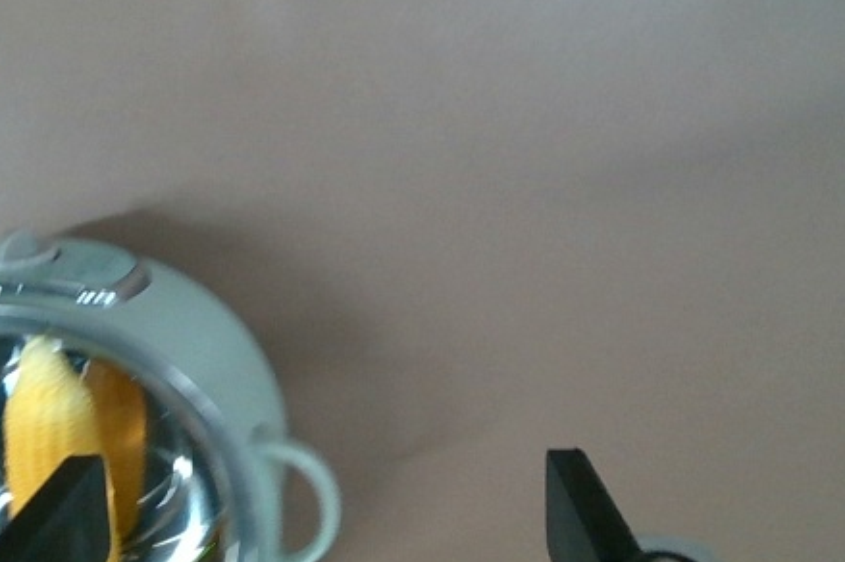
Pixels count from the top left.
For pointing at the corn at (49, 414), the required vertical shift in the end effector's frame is down.
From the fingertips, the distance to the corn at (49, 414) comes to 9.1 inches.
